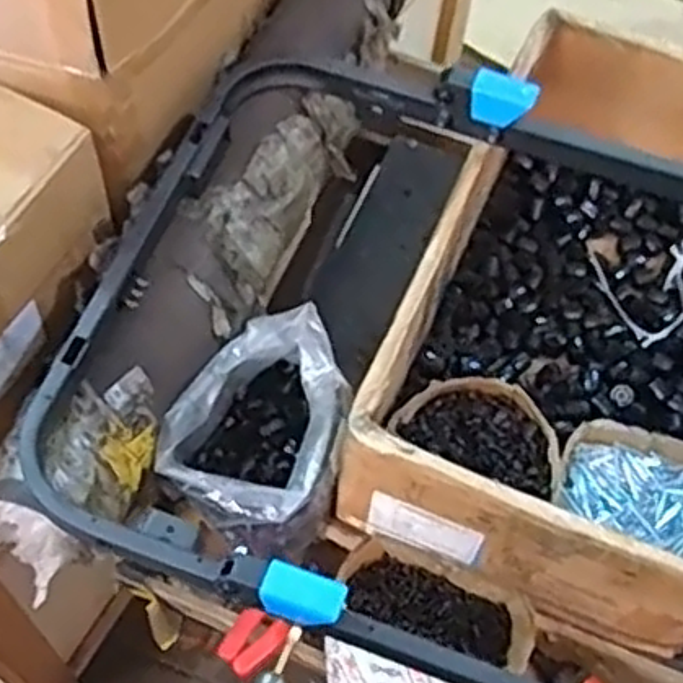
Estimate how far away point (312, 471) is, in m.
0.790
